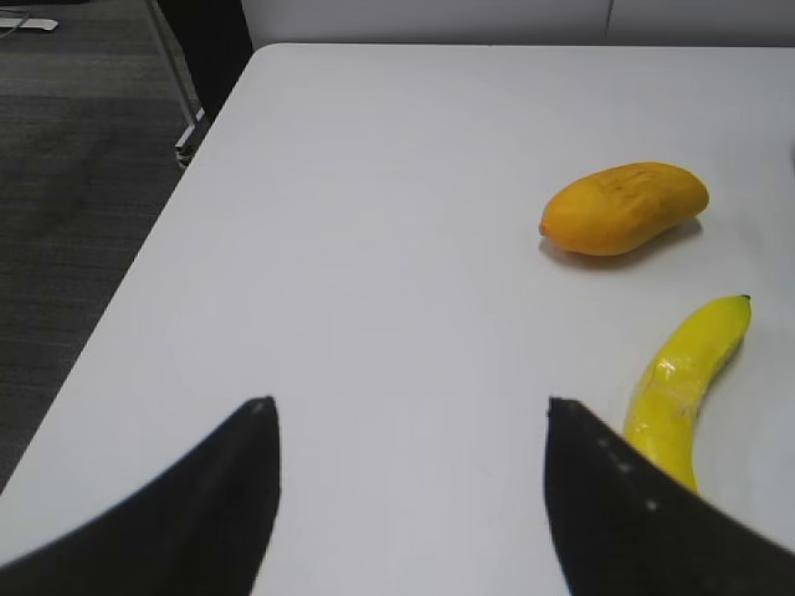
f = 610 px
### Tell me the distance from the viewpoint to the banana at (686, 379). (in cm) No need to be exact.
33 centimeters.

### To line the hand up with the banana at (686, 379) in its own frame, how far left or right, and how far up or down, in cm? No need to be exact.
Right: 15 centimeters, down: 9 centimeters.

